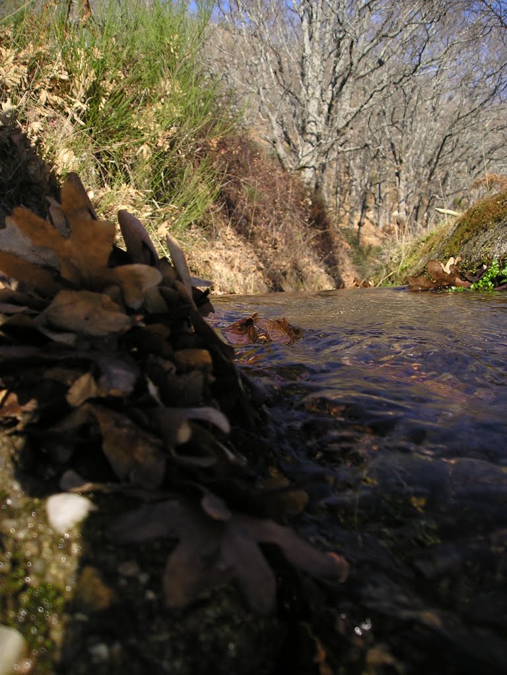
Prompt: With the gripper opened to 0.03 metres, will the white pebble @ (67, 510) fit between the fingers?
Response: yes

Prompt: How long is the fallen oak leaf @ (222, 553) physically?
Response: about 0.088 metres

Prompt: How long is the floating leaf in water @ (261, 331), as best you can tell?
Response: about 0.089 metres

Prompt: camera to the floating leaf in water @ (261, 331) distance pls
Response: about 0.569 metres

